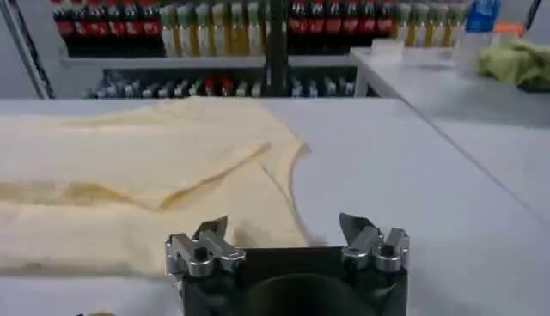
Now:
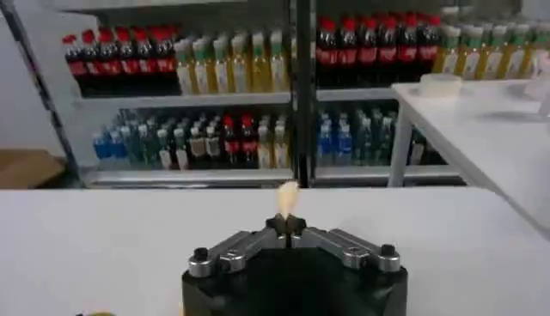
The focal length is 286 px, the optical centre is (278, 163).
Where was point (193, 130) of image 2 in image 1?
[177, 91]
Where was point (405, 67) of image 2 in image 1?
[364, 37]
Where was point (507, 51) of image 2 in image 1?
[450, 26]
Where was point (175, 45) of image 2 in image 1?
[160, 10]
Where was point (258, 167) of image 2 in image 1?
hidden
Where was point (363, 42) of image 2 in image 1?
[329, 14]
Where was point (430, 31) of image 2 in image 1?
[386, 6]
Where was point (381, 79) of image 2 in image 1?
[344, 48]
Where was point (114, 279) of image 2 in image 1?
[133, 134]
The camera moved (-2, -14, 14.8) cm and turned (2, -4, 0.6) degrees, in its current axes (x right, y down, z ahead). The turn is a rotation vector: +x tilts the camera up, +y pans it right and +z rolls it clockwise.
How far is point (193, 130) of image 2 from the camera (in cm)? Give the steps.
Same point in image 1: (177, 91)
Lens distortion: small
With the camera's turn undone = (177, 91) rotated by (-2, 4, -0.6) degrees = (199, 104)
Shift in y = 104 − 130 = -26 px
Pixels from centre = 104 − 163 = -59 px
Depth = (focal length × move down − pixels from centre × move ahead) ÷ shift = (286 × (-14) − (-59) × 14.8) ÷ (-26) = (-4004 − (-873.2)) ÷ (-26) = -3130.8 ÷ (-26) = 120.4 cm
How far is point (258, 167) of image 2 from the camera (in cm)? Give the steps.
Same point in image 1: hidden, so can't triangulate
Depth ≈ 124.8 cm
